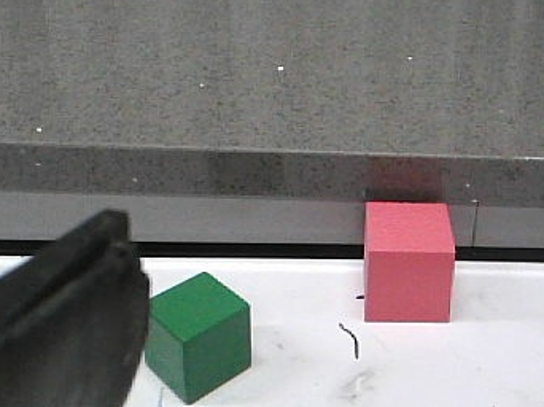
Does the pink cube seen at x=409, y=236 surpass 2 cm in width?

yes

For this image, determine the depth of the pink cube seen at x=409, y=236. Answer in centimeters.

53.4 cm

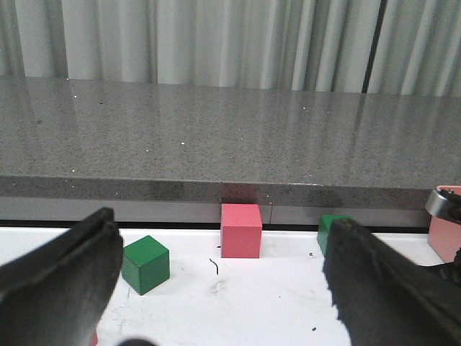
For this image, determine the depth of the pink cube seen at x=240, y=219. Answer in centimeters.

53.2 cm

